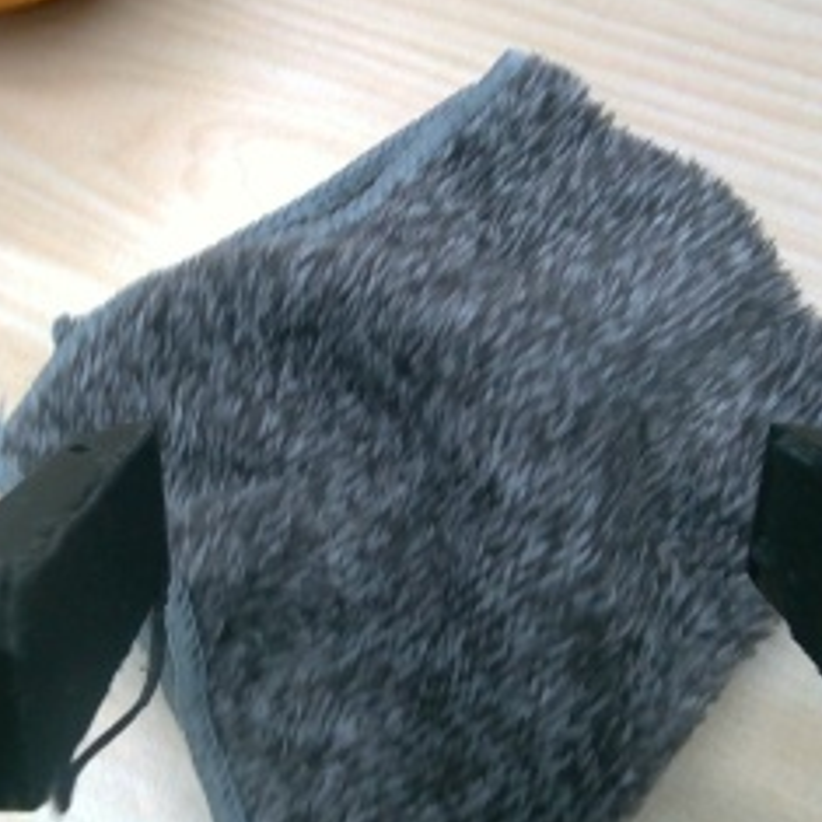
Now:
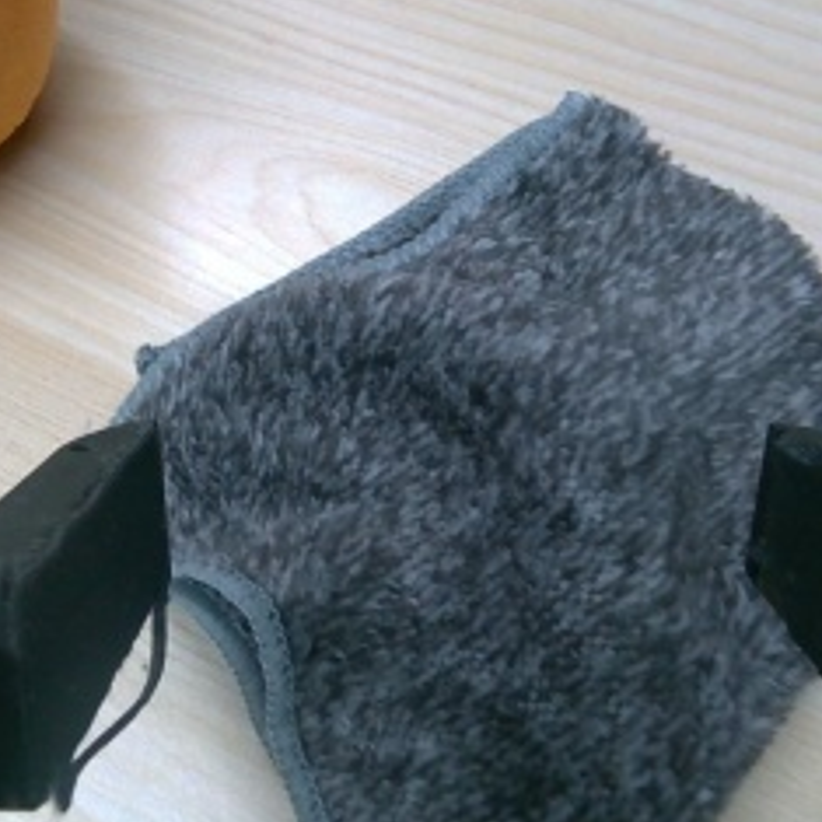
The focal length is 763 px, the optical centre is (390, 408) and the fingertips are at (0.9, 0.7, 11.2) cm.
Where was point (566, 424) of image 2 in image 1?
[491, 394]
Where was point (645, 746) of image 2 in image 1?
[567, 727]
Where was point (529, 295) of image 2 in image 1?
[461, 262]
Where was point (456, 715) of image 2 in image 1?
[377, 697]
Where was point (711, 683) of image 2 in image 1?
[639, 662]
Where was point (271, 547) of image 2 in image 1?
[185, 525]
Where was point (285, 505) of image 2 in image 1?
[206, 482]
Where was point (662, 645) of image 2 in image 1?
[588, 623]
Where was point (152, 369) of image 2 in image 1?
[67, 340]
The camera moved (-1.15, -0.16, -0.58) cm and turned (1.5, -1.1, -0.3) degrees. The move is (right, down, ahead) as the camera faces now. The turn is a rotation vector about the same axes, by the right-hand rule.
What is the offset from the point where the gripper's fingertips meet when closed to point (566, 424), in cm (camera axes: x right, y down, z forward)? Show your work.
Match in image 1: (491, 394)
Lens distortion: small
With the camera's turn undone = (491, 394) rotated by (-1.5, 1.1, 0.3) degrees = (506, 415)
Parallax in x = 506 − 566 = -60 px
Pixels from centre = 506 − 390 = 116 px
Depth = (focal length × move right − pixels from centre × move ahead) / parallax = (763 × (-1.15) − 116 × (-0.58)) / (-60) = (-877.45 − (-67.28)) / (-60) = -810.17 / (-60) = 13.5 cm
Right of the camera = (x − centre x) × depth / focal length = (566 − 390) × 13.5 / 763 = 3.1 cm
Down from the camera = (y − centre y) × depth / focal length = (424 − 408) × 13.5 / 763 = 0.3 cm
From the fingertips = (right, down, depth) − fingertips = (3.1, 0.3, 13.5) − (0.9, 0.7, 11.2) = (2.2, -0.4, 2.3) cm
Between the fingers? no
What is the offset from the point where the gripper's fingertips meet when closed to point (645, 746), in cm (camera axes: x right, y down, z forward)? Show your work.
Match in image 1: (567, 727)
Lens distortion: small
With the camera's turn undone = (567, 727) rotated by (-1.5, 1.1, 0.3) degrees = (583, 753)
Parallax in x = 583 − 645 = -62 px
Pixels from centre = 583 − 390 = 193 px
Depth = (focal length × move right − pixels from centre × move ahead) / parallax = (763 × (-1.15) − 193 × (-0.58)) / (-62) = (-877.45 − (-111.94)) / (-62) = -765.51 / (-62) = 12.3 cm
Right of the camera = (x − centre x) × depth / focal length = (645 − 390) × 12.3 / 763 = 4.1 cm
Down from the camera = (y − centre y) × depth / focal length = (746 − 408) × 12.3 / 763 = 5.4 cm
From the fingertips = (right, down, depth) − fingertips = (4.1, 5.4, 12.3) − (0.9, 0.7, 11.2) = (3.2, 4.7, 1.1) cm
Between the fingers? no
